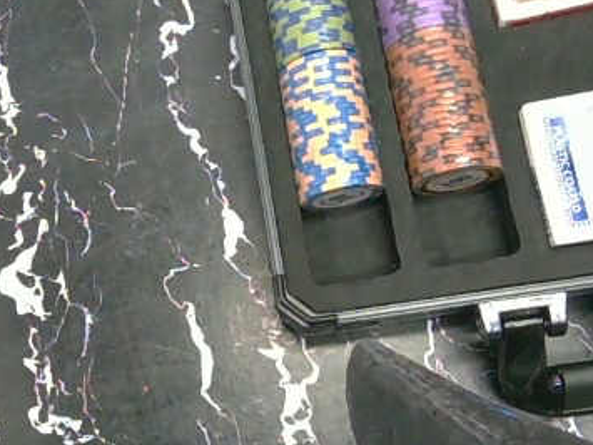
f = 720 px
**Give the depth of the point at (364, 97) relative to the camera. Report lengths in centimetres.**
~36 centimetres

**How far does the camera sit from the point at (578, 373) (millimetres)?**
~362 millimetres

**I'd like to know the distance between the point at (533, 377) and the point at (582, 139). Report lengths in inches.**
~4 inches

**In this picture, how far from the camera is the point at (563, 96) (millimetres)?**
~360 millimetres

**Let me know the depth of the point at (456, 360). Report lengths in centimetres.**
~39 centimetres

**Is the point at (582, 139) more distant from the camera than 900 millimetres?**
no

